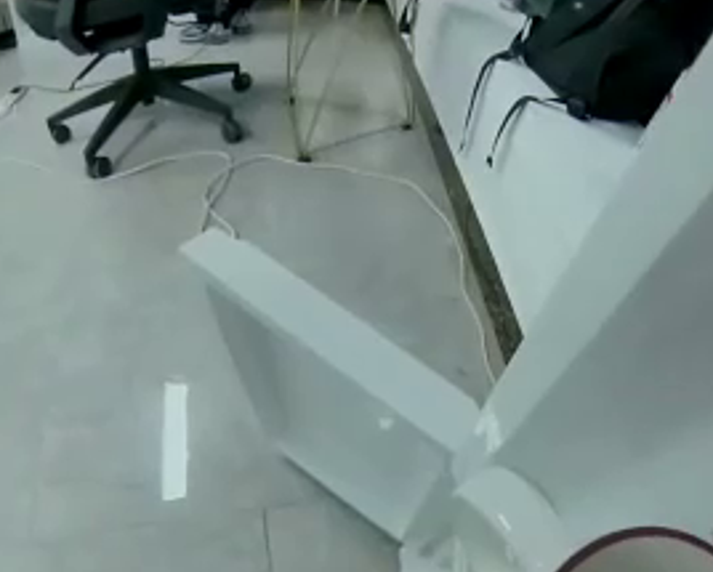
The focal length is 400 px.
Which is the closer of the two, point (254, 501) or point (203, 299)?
point (254, 501)

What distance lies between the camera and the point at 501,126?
0.88 m

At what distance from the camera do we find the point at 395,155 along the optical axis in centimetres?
134.4

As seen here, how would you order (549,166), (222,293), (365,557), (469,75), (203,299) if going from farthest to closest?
(469,75) → (203,299) → (549,166) → (365,557) → (222,293)

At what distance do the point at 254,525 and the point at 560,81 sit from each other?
3.371 ft

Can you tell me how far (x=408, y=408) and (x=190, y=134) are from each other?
53.83 inches

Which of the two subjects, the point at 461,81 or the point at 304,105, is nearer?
the point at 461,81

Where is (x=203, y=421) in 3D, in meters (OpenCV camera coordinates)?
(-0.272, 0.215, 0.686)

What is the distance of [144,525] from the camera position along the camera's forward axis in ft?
1.84

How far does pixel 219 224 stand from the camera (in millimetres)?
1051

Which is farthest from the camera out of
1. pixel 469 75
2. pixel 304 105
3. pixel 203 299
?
pixel 304 105

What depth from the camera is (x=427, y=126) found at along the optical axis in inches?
58.95

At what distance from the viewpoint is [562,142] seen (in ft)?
2.37

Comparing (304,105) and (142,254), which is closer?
(142,254)

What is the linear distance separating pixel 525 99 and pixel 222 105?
0.90 meters

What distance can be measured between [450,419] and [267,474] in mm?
466

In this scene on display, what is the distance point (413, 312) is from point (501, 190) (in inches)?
13.54

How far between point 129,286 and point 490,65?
0.95 m

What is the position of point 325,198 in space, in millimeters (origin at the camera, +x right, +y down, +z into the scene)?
(-83, -232, 1147)

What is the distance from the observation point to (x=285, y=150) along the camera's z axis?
4.307 feet

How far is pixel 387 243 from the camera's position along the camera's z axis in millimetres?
1036

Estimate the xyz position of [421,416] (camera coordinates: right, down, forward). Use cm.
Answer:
(4.1, 8.6, 26.1)

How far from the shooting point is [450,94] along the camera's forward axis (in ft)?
4.13
